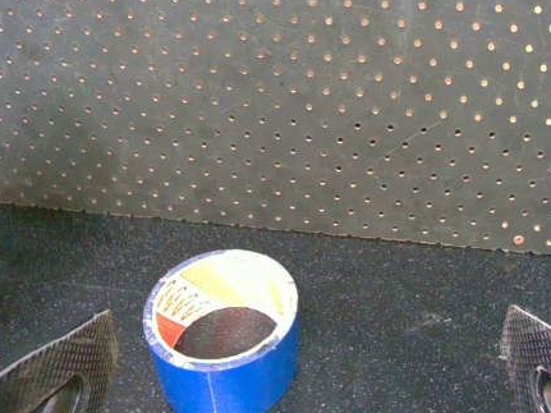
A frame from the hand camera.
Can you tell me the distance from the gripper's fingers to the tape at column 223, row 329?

That's about 20.6 centimeters.

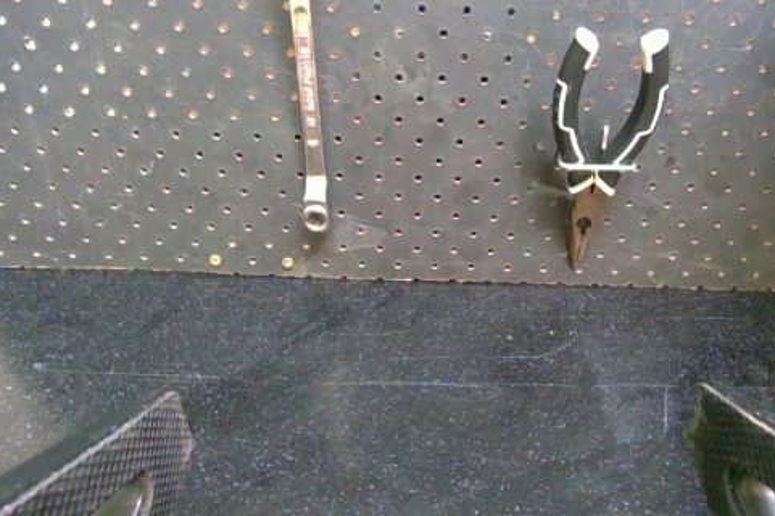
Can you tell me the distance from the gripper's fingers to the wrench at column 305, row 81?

That's about 25.7 centimeters.

